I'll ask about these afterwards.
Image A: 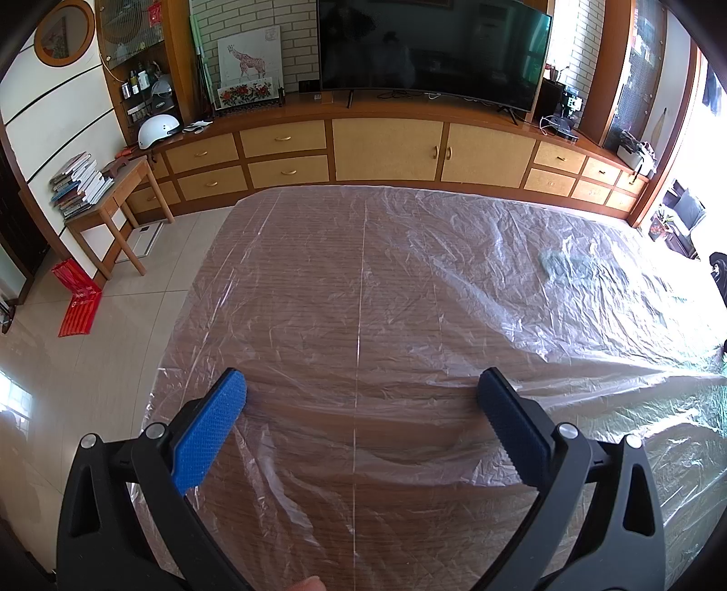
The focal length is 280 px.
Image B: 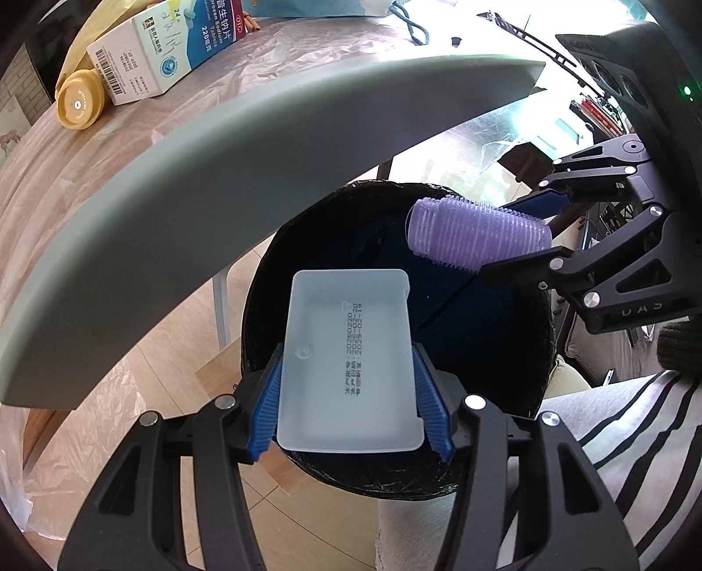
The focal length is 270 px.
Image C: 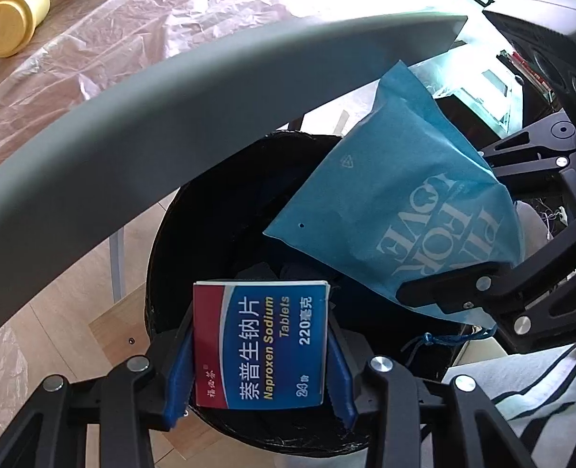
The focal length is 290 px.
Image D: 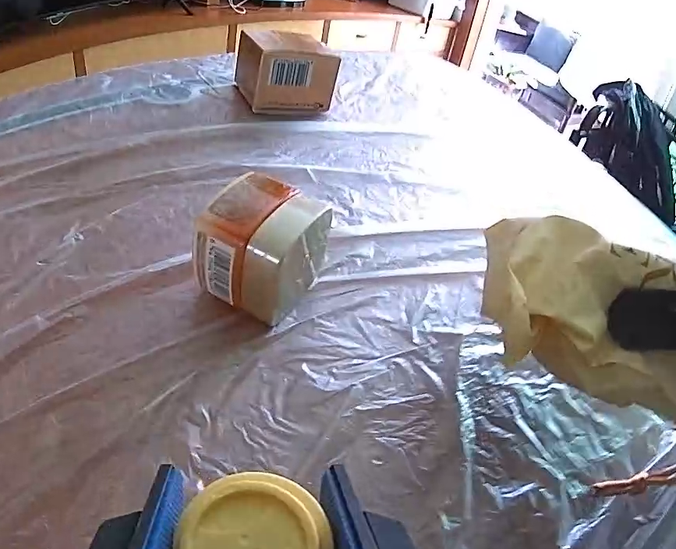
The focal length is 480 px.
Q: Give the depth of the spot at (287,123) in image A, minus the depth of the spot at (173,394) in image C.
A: 103 cm
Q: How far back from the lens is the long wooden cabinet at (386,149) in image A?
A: around 125 cm
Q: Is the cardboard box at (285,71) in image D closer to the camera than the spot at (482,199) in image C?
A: no
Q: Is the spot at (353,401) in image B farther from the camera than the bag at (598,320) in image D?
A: no
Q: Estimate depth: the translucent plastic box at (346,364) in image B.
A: around 10 cm
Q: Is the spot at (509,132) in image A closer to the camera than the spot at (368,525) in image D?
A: no
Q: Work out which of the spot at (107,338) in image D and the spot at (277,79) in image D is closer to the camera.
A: the spot at (107,338) in image D
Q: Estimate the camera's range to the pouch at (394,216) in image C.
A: around 13 cm
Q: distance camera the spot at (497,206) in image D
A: around 30 cm
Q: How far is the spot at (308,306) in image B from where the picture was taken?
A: around 11 cm
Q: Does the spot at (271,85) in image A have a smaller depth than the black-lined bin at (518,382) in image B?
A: no
